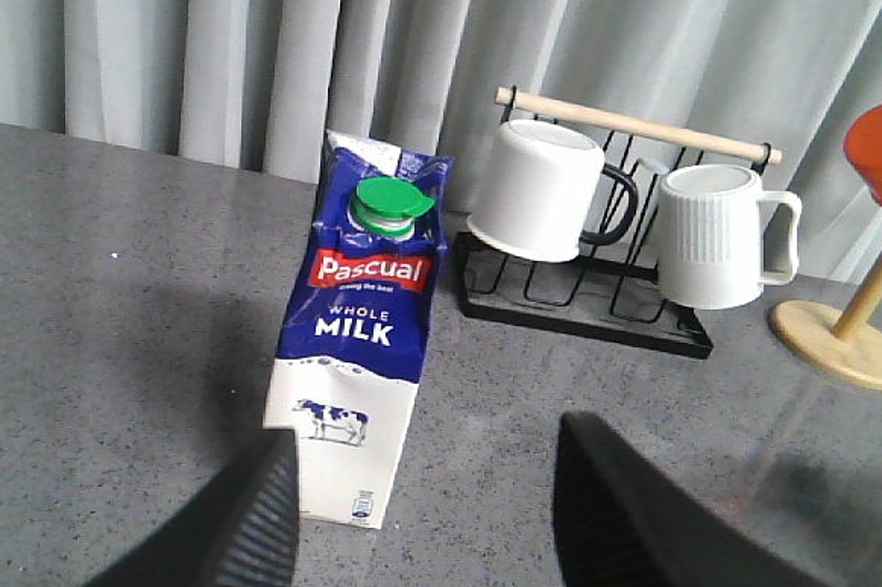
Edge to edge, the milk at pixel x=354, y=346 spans 6.8 centimetres.
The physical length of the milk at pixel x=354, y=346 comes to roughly 20.4 centimetres.
